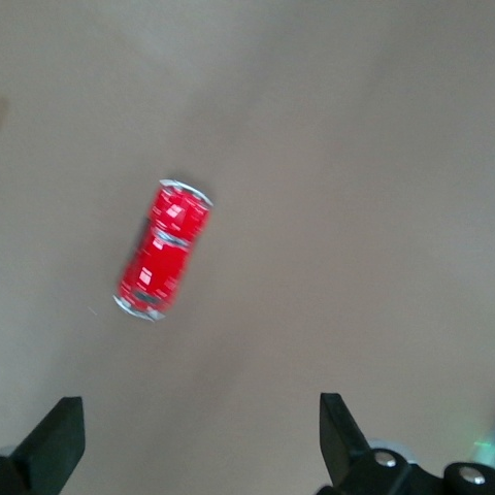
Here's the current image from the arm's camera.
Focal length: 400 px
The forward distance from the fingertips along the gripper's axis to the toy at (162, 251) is 16.3 cm.
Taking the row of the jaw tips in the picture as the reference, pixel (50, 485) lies below it.
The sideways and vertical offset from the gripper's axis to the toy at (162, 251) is 4.4 cm left and 4.9 cm up.
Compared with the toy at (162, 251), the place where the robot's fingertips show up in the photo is lower.
